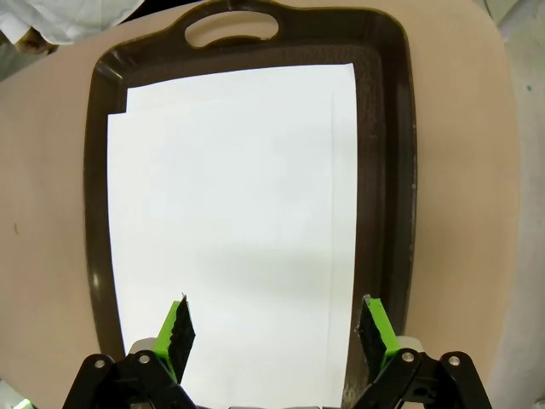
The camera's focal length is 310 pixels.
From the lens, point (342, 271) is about 228 mm away.
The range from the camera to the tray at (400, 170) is 202 mm.
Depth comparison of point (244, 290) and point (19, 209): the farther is point (19, 209).
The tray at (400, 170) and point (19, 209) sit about 459 mm from each other.
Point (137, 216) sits 264 mm from the camera.
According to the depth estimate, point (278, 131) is 230 mm from the camera.
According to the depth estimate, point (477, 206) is 206 mm from the camera.
